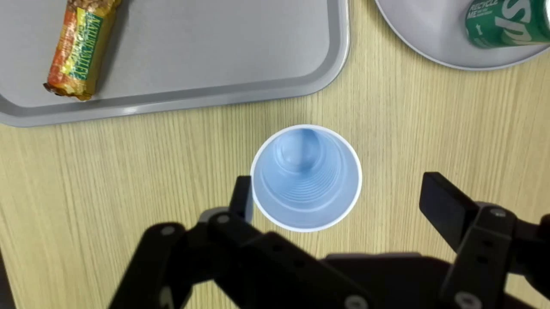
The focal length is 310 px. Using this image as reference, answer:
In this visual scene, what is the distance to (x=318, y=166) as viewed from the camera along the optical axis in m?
0.361

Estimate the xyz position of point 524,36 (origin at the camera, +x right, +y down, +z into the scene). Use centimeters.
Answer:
(21.1, -9.8, 26.9)

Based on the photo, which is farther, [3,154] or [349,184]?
[3,154]

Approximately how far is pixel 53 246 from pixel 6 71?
0.218 meters

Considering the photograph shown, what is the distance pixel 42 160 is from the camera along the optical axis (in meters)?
0.372

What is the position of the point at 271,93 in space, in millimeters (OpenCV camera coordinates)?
(-7, -62, 340)

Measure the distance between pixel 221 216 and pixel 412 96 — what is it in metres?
0.314

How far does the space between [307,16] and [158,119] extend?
0.665 ft

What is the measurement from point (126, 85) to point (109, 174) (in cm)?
11.0

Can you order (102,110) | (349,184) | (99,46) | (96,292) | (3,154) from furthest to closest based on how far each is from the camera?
(96,292), (3,154), (102,110), (99,46), (349,184)

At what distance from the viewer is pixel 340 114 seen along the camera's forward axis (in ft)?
1.195

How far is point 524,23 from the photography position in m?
0.260

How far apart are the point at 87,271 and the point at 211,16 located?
1.168 feet

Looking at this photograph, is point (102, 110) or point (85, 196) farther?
point (85, 196)

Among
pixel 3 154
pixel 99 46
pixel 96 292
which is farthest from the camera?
pixel 96 292

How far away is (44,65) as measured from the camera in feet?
1.126

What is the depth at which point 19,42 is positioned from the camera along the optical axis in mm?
337

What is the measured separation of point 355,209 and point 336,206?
0.409ft

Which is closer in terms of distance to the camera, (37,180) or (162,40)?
(162,40)

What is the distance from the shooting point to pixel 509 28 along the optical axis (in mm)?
277

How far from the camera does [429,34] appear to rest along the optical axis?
0.340 m

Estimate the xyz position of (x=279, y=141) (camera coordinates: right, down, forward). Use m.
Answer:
(0.001, -0.011, 0.366)

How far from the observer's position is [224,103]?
342 millimetres
